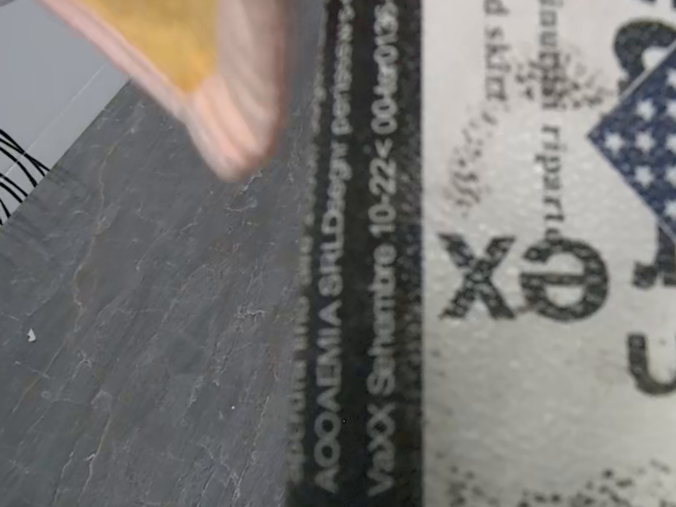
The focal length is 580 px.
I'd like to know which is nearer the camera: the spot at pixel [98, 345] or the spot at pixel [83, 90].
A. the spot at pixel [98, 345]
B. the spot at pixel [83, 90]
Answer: A. the spot at pixel [98, 345]
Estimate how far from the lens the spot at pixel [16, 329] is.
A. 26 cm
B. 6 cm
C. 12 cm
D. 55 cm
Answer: D. 55 cm
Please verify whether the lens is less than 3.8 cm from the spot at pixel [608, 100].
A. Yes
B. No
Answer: B. No
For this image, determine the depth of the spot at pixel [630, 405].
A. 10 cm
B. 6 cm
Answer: B. 6 cm
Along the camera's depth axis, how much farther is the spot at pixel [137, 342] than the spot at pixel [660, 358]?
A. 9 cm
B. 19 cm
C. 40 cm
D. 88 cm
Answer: C. 40 cm
